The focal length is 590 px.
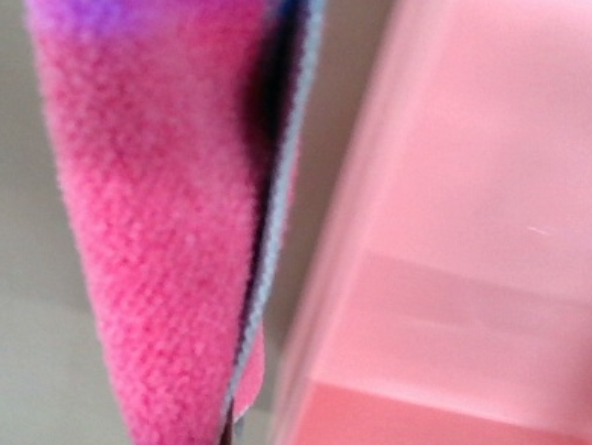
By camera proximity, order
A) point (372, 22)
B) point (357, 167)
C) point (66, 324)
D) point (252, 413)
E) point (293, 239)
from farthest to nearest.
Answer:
point (252, 413), point (66, 324), point (293, 239), point (357, 167), point (372, 22)

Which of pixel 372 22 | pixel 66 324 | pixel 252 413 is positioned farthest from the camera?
pixel 252 413

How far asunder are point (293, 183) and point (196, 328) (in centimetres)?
20.9

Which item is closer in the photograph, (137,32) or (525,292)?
(137,32)

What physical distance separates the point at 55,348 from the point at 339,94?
0.849ft

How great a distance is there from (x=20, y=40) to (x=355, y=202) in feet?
0.651

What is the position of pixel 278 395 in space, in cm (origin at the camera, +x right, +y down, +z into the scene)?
(-1.3, 12.1, 41.4)

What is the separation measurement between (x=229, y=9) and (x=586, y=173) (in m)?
0.257

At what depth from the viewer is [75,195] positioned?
0.128 metres

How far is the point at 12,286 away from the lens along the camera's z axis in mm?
367

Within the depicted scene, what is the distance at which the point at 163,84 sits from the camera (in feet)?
0.421

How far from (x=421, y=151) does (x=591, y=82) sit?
0.284 ft

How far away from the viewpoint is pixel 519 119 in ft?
1.018

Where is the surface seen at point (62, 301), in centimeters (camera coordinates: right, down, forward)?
(-15.3, 5.2, 37.4)

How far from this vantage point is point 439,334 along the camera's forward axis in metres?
0.383

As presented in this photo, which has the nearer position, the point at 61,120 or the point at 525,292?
the point at 61,120

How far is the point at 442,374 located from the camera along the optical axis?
1.308ft

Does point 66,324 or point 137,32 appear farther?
point 66,324

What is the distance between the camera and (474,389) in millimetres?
405

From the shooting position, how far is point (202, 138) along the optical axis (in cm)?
13.2

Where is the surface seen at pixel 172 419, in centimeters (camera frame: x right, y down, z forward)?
(-2.6, 4.2, 12.2)

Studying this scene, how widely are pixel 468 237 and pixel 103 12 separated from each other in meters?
0.266

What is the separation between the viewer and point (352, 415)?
38.5 centimetres
